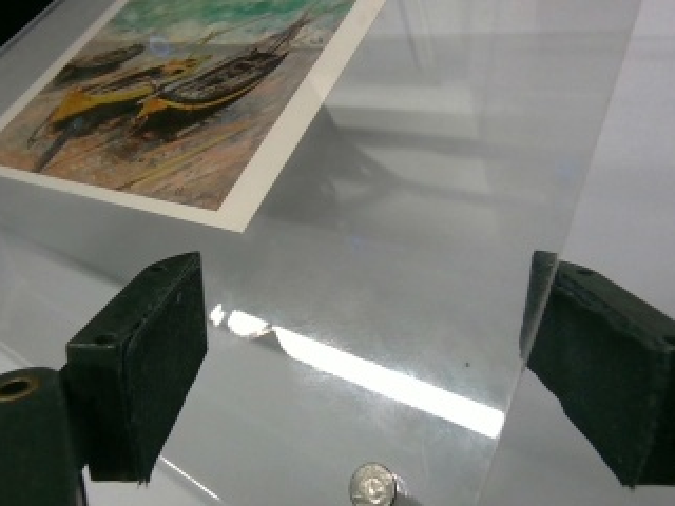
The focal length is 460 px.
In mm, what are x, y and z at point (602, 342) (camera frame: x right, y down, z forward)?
(47, 16, 83)

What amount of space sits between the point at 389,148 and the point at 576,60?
92 millimetres

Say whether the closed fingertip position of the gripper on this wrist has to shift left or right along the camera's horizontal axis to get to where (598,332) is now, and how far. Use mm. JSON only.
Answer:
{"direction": "right", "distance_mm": 41}

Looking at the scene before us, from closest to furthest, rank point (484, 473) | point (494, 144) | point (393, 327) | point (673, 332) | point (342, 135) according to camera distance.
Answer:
point (673, 332) < point (484, 473) < point (393, 327) < point (494, 144) < point (342, 135)

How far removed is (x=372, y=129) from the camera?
0.738ft

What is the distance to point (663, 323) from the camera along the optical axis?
7.7cm

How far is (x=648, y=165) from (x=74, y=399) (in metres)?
0.19

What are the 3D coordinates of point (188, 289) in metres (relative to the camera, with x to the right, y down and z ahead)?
(-0.029, 0.007, 0.089)

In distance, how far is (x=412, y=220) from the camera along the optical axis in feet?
0.61

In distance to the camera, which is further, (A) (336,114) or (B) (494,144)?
(A) (336,114)

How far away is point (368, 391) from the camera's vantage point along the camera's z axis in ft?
0.50

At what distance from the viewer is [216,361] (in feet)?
0.58

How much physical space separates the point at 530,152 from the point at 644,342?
128mm

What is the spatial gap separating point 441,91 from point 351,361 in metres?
0.14

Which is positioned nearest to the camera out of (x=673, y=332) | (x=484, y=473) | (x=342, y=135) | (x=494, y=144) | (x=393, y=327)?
(x=673, y=332)

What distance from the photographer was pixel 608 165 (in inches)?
6.75

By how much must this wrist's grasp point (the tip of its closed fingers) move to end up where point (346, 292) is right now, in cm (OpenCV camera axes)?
(-0.2, 0.8, 6.4)

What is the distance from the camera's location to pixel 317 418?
0.15 m

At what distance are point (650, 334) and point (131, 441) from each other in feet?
0.27

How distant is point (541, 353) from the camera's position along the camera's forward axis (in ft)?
0.35

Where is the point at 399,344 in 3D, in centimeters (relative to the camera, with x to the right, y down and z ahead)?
(2.1, 3.1, 15.7)

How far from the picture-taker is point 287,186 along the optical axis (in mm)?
222

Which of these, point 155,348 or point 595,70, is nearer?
point 155,348

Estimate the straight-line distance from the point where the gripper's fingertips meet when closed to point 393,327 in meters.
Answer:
0.06

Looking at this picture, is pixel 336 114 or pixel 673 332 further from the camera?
pixel 336 114

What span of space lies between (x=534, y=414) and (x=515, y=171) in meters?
0.10

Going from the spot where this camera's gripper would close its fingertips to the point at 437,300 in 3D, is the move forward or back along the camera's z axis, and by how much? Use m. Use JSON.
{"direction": "forward", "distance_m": 0.050}
